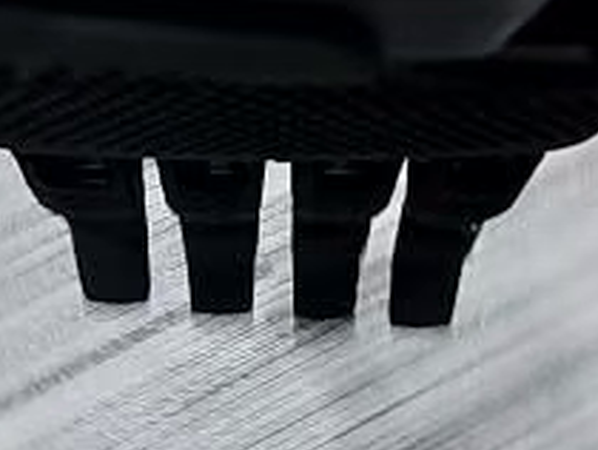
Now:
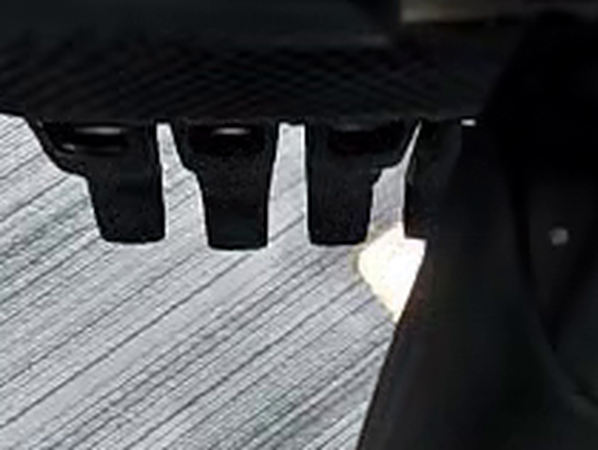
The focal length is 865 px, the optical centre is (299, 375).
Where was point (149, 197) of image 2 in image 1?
on the gripper
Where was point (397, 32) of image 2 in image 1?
on the gripper
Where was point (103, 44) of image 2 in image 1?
on the gripper
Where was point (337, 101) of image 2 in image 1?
on the gripper
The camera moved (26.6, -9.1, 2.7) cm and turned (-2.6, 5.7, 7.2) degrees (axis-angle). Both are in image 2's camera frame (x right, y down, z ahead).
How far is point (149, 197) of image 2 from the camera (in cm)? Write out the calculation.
In image 1: it moves with the camera, so can't triangulate
Estimated depth ≈ 14.5 cm
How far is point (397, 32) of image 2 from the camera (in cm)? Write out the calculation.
In image 1: it moves with the camera, so can't triangulate
Estimated depth ≈ 6.0 cm
